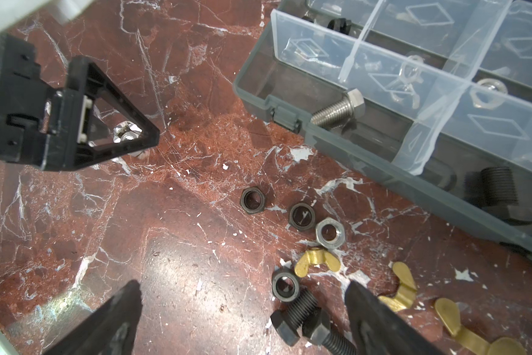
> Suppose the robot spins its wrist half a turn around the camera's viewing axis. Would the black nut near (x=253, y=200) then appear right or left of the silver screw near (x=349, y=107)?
right
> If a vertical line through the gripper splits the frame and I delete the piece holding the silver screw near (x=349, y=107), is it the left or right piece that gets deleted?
right
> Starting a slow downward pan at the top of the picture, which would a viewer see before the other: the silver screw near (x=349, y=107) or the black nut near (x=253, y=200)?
the silver screw
